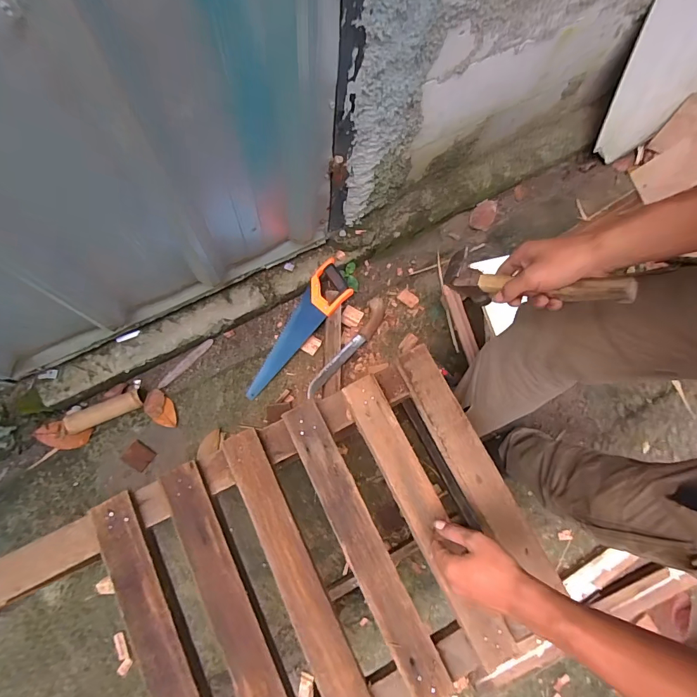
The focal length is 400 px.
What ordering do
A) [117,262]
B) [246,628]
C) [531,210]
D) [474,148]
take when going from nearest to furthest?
1. [246,628]
2. [117,262]
3. [474,148]
4. [531,210]

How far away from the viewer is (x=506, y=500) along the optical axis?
0.618m

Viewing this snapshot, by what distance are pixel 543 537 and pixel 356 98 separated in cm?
109.6

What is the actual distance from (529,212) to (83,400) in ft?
4.646

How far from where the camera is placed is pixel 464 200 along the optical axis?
123.5cm

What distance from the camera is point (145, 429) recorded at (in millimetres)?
1024

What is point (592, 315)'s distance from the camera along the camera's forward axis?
0.497 m

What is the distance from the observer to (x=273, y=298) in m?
1.108

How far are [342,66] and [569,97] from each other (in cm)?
86.3

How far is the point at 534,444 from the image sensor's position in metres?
0.865

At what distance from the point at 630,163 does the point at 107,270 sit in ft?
5.325

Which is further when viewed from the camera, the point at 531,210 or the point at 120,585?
the point at 531,210

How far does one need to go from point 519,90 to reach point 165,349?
3.687 ft

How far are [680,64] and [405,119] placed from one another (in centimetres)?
96.5

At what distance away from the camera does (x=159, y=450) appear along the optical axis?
101.9 centimetres

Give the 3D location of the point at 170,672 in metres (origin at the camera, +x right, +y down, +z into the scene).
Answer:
(-0.246, 0.447, 0.546)

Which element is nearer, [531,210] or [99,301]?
[99,301]

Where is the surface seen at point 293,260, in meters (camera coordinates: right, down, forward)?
(-0.154, -0.246, 1.111)

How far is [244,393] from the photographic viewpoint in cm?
106.9

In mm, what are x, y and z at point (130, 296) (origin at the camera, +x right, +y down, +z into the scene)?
(-488, -117, 888)

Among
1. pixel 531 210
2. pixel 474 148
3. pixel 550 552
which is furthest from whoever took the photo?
pixel 531 210

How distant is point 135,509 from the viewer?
0.599 meters

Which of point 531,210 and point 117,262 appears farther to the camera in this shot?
point 531,210
